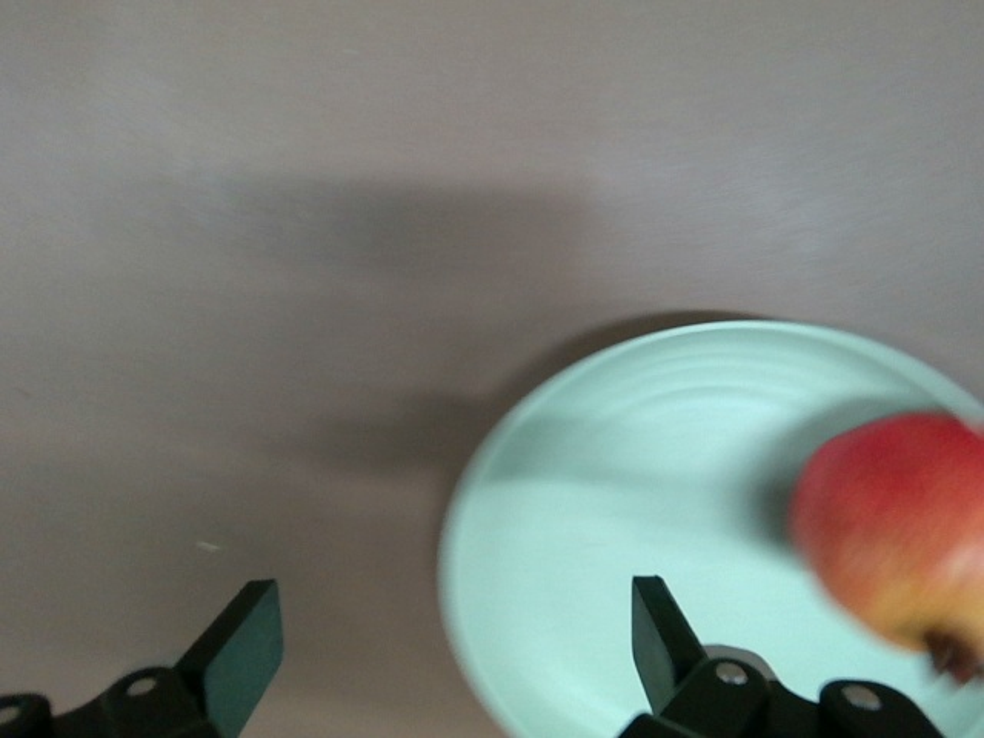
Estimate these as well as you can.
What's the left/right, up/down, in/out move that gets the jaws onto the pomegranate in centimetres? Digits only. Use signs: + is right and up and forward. [13.7, 1.0, 2.0]
